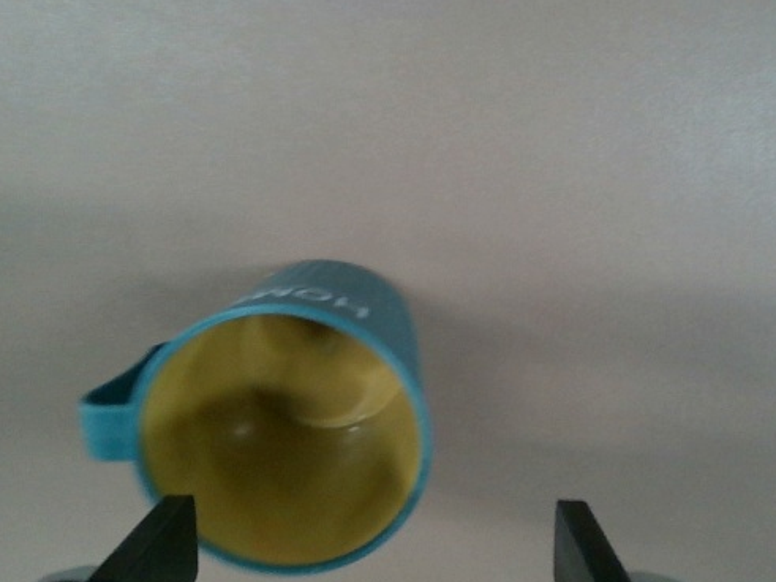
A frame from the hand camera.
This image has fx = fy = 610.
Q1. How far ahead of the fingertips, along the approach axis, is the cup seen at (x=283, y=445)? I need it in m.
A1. ~0.083 m

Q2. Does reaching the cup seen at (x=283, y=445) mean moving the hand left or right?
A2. Left

